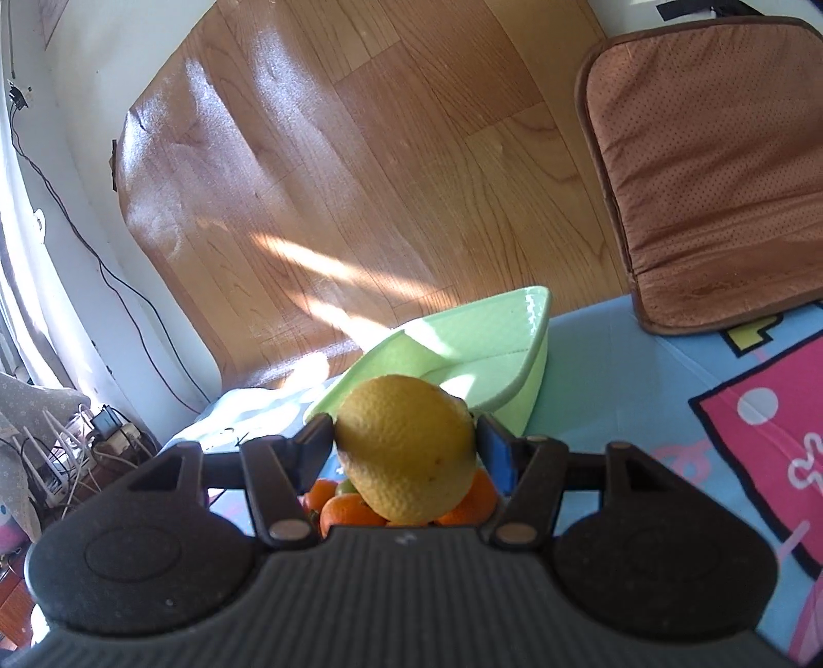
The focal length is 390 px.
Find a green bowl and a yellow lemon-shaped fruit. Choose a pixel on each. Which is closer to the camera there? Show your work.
Green bowl: pixel (484, 351), depth ≈ 34.9 cm
Yellow lemon-shaped fruit: pixel (404, 437), depth ≈ 11.5 cm
Comparison: 11.5 < 34.9
Closer to the camera: yellow lemon-shaped fruit
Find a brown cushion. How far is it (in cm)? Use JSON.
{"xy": [718, 242], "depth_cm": 27.2}
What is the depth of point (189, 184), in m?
0.489
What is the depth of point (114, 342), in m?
0.637
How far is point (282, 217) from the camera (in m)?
0.469
